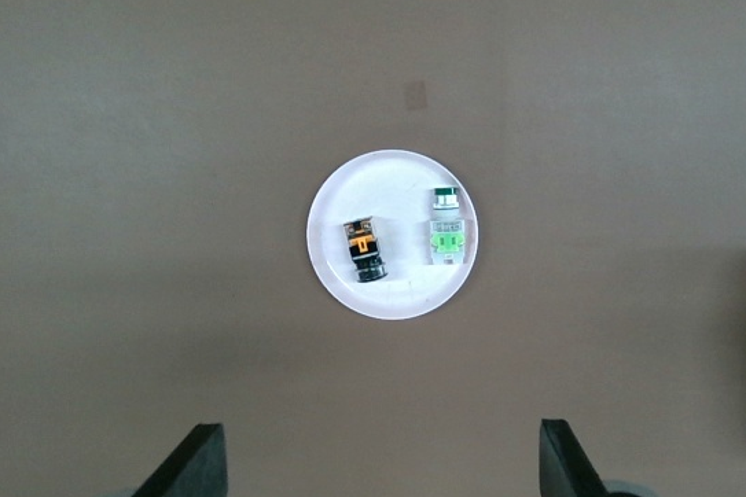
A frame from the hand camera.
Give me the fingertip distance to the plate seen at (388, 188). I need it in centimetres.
43.4 cm

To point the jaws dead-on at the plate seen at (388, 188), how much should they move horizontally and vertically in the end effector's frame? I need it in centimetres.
2.4 cm to the left, 7.3 cm up

